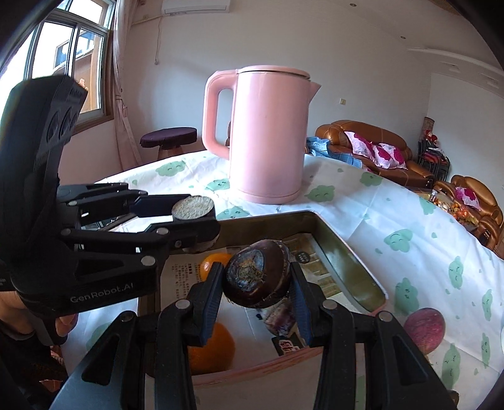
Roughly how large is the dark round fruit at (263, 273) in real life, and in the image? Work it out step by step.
True span ≈ 3.9 cm
Opposite edges: (223, 276), (291, 272)
Span in pixels = √((291 − 223)² + (276 − 272)²) = 68 px
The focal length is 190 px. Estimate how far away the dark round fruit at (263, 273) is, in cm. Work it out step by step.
Distance from the camera = focal length × true span / span in pixels = 190 × 3.9 / 68 = 10.9 cm
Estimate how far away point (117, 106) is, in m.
1.49
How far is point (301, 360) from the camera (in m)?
0.12
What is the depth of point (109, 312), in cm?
14.2
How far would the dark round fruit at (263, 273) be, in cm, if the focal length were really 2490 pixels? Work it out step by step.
Distance from the camera = focal length × true span / span in pixels = 2490 × 3.9 / 68 = 142.8 cm
